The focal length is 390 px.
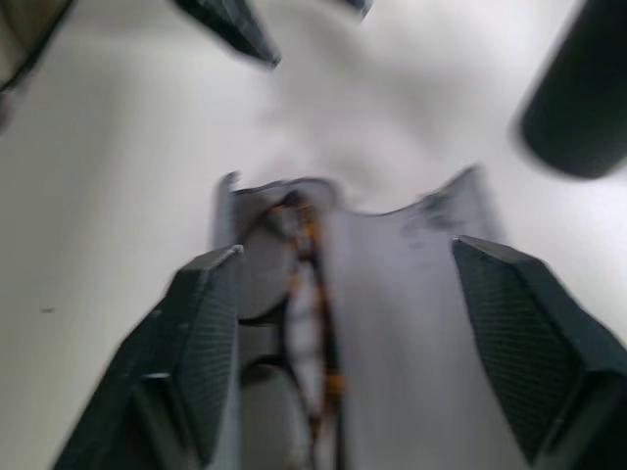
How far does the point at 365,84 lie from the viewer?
0.242 metres

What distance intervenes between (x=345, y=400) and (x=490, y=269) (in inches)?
3.40

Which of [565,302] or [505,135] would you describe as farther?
[505,135]

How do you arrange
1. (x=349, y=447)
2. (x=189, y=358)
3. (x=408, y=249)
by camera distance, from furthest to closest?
1. (x=408, y=249)
2. (x=349, y=447)
3. (x=189, y=358)

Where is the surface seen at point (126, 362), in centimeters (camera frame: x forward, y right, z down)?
(6.0, -2.9, 2.0)

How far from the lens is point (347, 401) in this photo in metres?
0.145

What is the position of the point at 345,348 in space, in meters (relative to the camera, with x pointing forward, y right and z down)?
(0.156, 0.014, 0.045)

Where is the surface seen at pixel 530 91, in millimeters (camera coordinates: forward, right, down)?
(248, 141, -93)

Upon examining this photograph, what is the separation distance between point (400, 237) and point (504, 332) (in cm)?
10.9

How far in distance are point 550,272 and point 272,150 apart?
16.2 centimetres

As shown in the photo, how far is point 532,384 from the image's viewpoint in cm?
6.7

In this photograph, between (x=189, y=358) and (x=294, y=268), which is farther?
(x=294, y=268)

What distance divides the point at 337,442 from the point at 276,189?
10.7 cm

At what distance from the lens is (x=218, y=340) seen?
7.6 centimetres

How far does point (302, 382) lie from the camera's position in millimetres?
147

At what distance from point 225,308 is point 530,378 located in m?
0.059

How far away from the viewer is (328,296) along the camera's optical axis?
0.543ft

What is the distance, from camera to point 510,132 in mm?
229

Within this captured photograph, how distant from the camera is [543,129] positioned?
0.201m

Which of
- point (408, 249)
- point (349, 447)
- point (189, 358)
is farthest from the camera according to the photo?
point (408, 249)

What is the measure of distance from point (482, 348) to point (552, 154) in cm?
16.3

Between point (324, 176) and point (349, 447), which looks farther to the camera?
point (324, 176)

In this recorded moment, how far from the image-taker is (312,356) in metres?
0.152
